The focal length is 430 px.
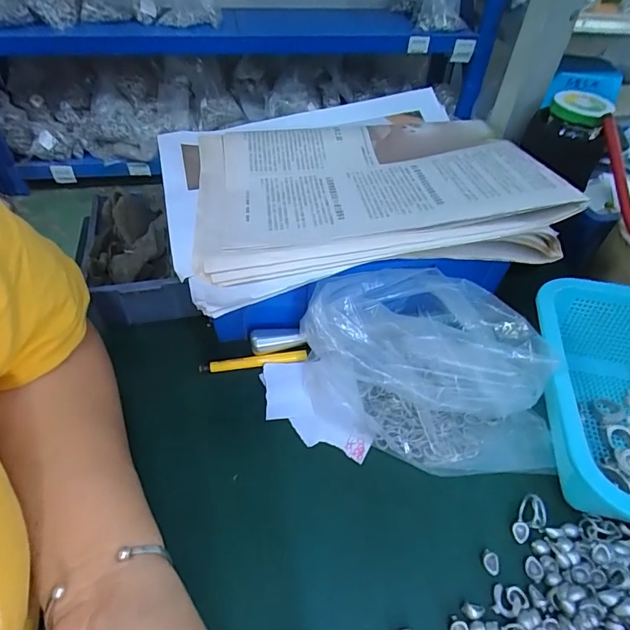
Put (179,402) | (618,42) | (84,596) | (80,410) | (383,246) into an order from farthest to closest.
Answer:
(618,42), (179,402), (383,246), (80,410), (84,596)

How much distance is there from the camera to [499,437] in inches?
12.95

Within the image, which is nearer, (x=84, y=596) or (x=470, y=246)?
(x=84, y=596)

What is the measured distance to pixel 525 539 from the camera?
0.918 feet

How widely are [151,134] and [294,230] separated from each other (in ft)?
6.43

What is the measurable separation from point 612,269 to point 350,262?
24.4 centimetres

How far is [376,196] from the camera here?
339mm

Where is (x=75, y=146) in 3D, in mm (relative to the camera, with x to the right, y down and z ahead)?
(-1094, -769, 1954)

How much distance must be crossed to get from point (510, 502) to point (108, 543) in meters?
0.25

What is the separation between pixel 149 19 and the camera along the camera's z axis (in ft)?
6.80

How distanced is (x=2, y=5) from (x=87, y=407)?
2308 mm

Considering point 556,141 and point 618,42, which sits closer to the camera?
point 556,141

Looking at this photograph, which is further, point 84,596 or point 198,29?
point 198,29

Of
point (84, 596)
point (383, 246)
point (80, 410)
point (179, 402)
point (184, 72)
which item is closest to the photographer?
point (84, 596)

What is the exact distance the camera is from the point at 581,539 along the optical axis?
282 millimetres

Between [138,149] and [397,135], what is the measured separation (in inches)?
73.46

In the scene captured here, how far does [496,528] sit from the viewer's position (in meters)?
0.29

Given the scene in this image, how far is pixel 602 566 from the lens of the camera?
26.3cm

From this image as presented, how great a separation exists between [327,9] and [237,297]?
7.098 ft

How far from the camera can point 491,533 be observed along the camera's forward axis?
0.28 metres

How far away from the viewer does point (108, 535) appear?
0.21 meters

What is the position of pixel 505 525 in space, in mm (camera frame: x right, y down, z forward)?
(128, 141, 288)

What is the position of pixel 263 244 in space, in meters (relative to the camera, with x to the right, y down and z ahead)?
(-0.036, -0.049, 0.300)
